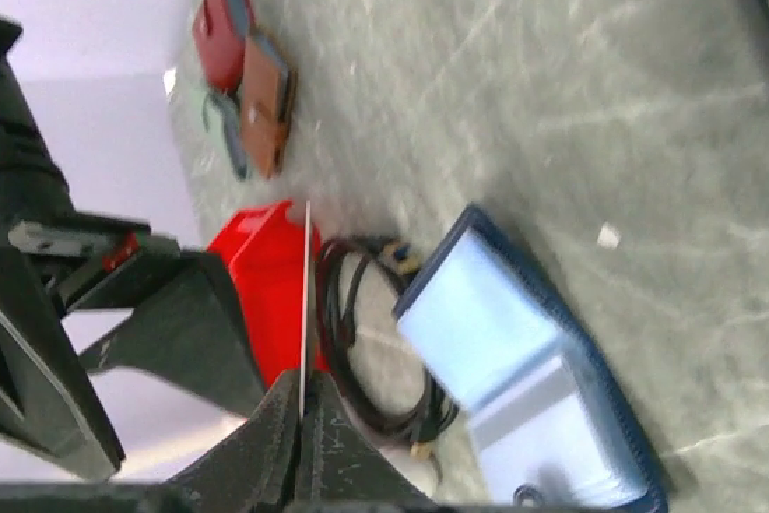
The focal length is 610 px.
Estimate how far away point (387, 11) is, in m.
0.34
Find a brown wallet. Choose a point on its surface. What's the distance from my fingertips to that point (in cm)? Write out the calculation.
Where the fingertips would meet: at (310, 381), depth ≈ 14.9 cm
Brown wallet: at (269, 74), depth ≈ 46.7 cm
Forward = object depth − fingertip depth = 46.7 − 14.9 = 31.8 cm
Right of the fingertips ≈ -4.5 cm
Down from the fingertips ≈ -20.0 cm
Total distance = √(forward² + right² + down²) = √(31.8² + (-4.5)² + (-20.0)²) = 37.8 cm
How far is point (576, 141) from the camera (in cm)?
24.6
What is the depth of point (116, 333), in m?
0.30
